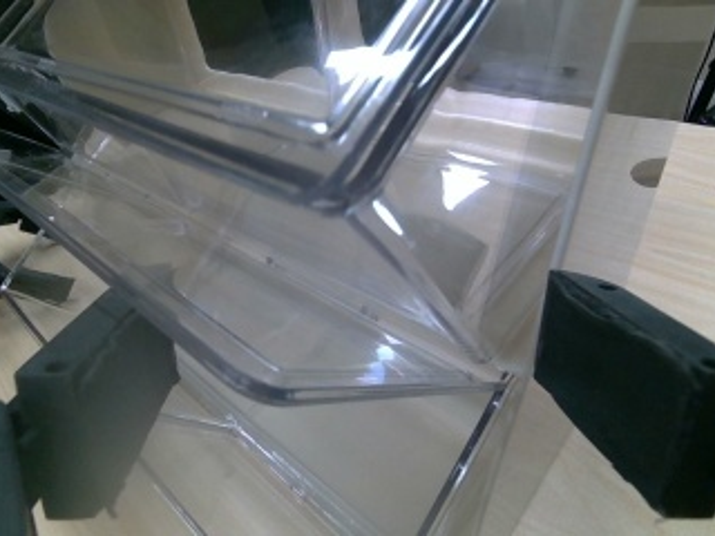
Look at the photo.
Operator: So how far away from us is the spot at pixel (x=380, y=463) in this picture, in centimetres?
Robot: The spot at pixel (x=380, y=463) sits about 24.3 centimetres away.
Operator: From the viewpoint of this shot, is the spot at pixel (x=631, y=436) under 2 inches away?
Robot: nope
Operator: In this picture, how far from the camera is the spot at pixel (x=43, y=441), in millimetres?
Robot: That's 63 millimetres.
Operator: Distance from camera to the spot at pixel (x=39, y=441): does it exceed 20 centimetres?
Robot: nope
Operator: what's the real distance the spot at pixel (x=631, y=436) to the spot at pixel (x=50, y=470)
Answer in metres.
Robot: 0.087 metres
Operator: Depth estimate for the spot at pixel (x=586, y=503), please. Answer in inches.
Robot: Approximately 8.6 inches.
